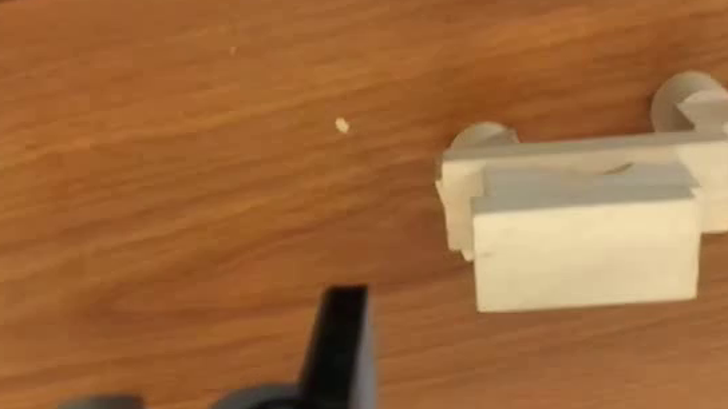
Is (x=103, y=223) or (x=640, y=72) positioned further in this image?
(x=103, y=223)

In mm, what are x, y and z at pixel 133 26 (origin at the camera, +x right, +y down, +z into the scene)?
(-82, -64, 364)

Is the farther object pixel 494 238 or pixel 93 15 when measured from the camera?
pixel 93 15

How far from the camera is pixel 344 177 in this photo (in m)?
0.376

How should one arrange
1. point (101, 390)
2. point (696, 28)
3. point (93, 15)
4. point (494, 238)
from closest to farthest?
point (494, 238), point (696, 28), point (93, 15), point (101, 390)

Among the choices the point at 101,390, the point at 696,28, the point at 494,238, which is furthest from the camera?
the point at 101,390

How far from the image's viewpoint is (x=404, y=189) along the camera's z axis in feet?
1.231

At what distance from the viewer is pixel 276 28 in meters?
0.358

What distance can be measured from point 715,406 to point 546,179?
0.582 feet

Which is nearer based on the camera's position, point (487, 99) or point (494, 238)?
point (494, 238)

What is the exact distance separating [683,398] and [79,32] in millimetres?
276

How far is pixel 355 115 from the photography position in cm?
36.7

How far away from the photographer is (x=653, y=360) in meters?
0.392

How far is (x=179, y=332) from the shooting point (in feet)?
1.332

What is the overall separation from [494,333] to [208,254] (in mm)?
118

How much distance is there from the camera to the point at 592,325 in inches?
15.35

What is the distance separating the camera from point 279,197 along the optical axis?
1.250 ft

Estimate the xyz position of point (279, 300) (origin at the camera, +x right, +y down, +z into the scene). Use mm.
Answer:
(-33, 38, 397)

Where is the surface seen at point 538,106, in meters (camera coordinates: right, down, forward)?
(0.065, -0.036, 0.359)

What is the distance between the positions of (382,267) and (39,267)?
13.4 cm

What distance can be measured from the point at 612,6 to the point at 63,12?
19.5cm

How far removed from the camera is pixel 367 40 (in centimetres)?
35.6

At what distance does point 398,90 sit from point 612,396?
0.157 meters
